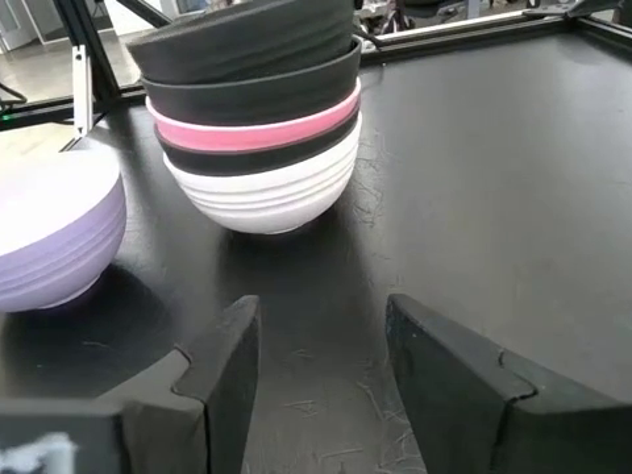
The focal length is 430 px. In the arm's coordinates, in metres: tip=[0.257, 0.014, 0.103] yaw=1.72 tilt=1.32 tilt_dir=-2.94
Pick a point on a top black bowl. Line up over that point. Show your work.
Top black bowl: at (248, 37)
Going straight down, the gripper lands: below the picture
Offset right in the picture ≈ -0.021 m
Offset up in the picture ≈ 0.164 m
Picture right, in the arm's axes = (cos(yaw), sin(yaw)) = (cos(1.72), sin(1.72)) = (-0.149, 0.989)
Picture up, in the arm's axes = (-sin(yaw), cos(yaw)) = (-0.989, -0.149)
Move = offset right × picture right + offset up × picture up = -0.021 × (-0.149, 0.989) + 0.164 × (-0.989, -0.149) = (-0.159, -0.045) m
New position = tip + move = (0.257, 0.014) + (-0.159, -0.045) = (0.098, -0.031) m
Distance to move = √((-0.159)² + (-0.045)²) = 0.165 m
Lined up to begin with (within 0.02 m)? 0.165 ≥ 0.02, so no
